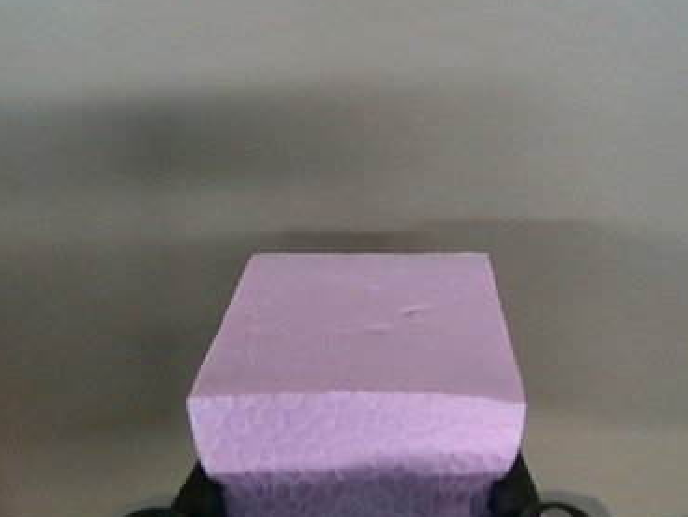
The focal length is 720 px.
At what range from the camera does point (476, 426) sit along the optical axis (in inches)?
4.82

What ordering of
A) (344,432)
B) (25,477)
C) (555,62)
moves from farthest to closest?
(25,477), (555,62), (344,432)

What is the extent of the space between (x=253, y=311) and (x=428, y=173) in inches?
3.82

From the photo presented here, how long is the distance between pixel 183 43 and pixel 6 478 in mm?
186

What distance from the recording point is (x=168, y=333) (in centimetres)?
26.4

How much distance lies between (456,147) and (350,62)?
0.043 m

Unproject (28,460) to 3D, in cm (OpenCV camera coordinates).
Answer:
(-11.9, 7.6, 29.4)

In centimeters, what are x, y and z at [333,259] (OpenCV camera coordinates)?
(-0.2, 0.0, 17.4)

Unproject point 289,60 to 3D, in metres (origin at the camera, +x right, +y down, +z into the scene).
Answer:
(-0.017, -0.062, 0.224)

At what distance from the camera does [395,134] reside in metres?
0.225

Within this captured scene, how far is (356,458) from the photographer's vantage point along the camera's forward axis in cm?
12.6

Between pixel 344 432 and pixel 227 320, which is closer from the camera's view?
pixel 344 432

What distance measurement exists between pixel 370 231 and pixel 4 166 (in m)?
0.128

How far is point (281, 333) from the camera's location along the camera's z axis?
0.462ft

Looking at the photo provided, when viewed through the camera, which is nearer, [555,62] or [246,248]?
[555,62]

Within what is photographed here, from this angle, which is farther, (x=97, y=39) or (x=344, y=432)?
(x=97, y=39)

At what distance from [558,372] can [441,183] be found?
3.00 inches

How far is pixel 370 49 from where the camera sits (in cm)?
21.7

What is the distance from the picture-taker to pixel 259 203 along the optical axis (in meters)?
0.241

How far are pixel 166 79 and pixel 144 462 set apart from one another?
0.144 m

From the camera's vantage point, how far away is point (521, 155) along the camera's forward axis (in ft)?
0.720

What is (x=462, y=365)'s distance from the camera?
0.130 metres

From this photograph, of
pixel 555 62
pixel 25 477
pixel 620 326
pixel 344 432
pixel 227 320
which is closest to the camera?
pixel 344 432
